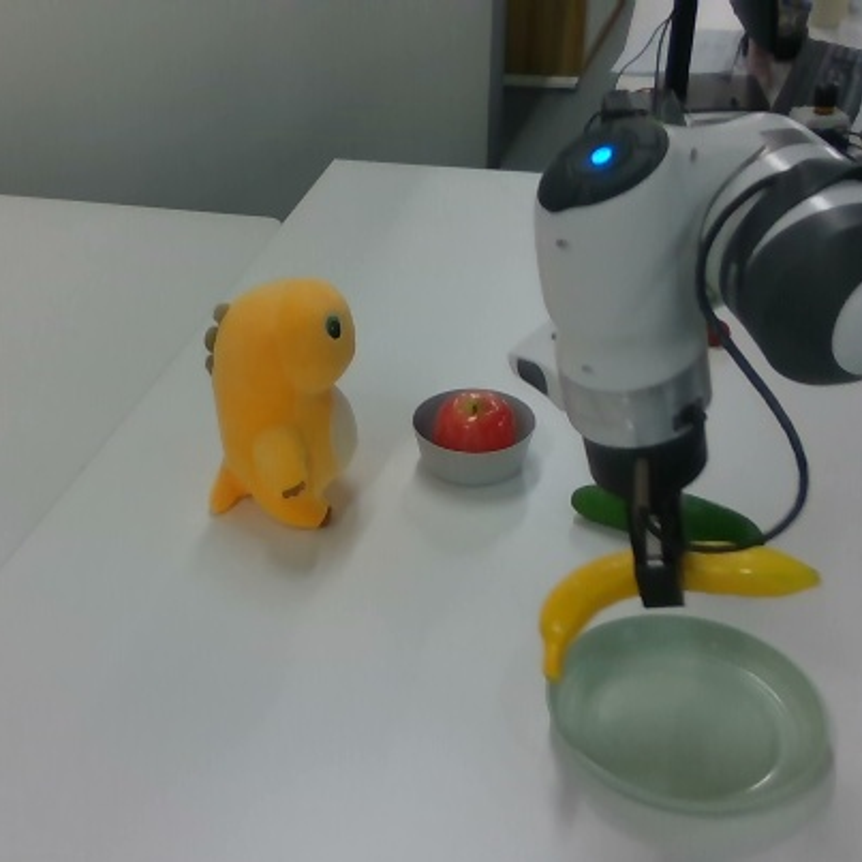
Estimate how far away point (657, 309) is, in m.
0.716
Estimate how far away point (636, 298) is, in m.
0.710
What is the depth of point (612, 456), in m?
0.811
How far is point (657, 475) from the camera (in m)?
0.812
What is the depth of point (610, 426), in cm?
78.2
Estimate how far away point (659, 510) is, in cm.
83.2
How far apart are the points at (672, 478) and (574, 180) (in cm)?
21.6
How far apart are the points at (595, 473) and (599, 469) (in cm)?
1.0
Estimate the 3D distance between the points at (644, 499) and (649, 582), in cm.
6.2
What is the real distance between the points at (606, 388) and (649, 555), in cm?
13.3
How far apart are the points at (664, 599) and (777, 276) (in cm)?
30.9
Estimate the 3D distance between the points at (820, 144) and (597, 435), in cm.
20.1
